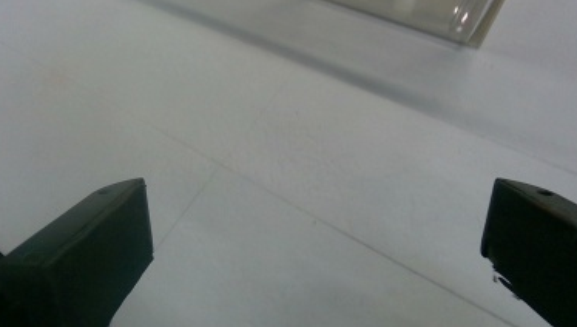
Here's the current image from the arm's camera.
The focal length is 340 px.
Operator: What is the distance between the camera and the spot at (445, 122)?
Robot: Maybe 20.5 cm.
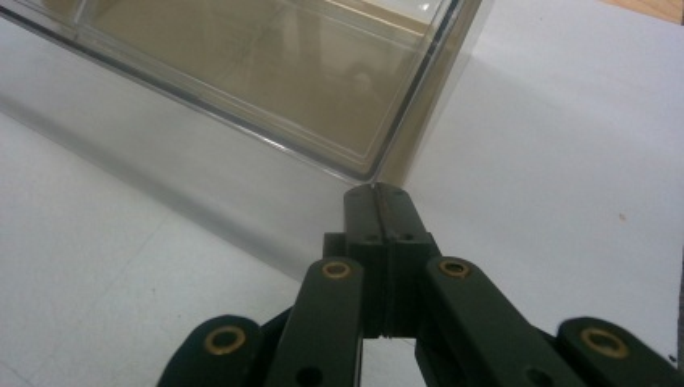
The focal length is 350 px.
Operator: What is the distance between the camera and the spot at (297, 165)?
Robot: Maybe 20.1 cm.
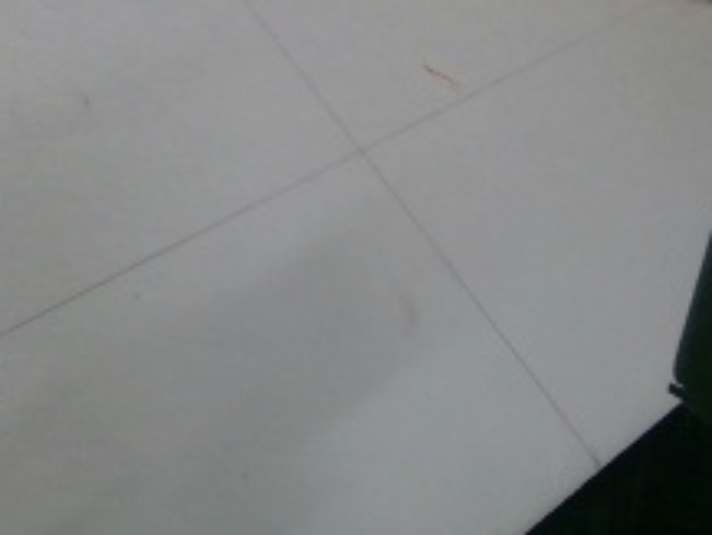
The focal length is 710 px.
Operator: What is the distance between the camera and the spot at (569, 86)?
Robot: Maybe 24.3 cm.
